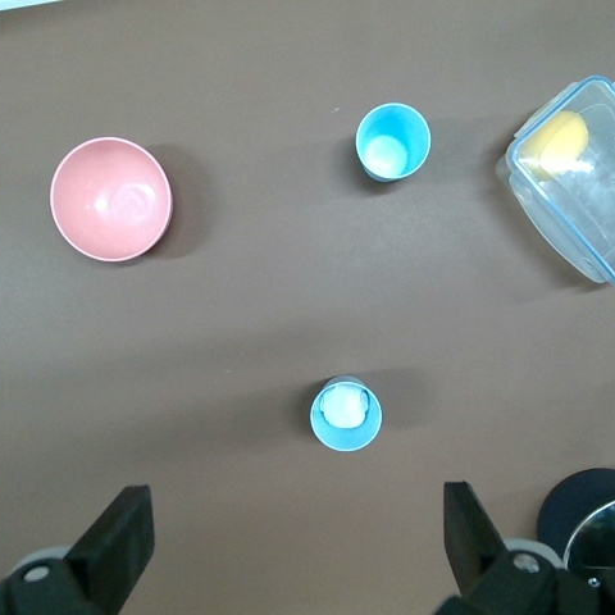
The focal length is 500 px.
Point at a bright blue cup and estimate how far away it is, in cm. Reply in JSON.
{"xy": [393, 140], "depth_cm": 57.3}
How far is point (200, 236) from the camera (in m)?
0.59
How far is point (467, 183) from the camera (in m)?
0.59
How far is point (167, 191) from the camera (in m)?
0.56
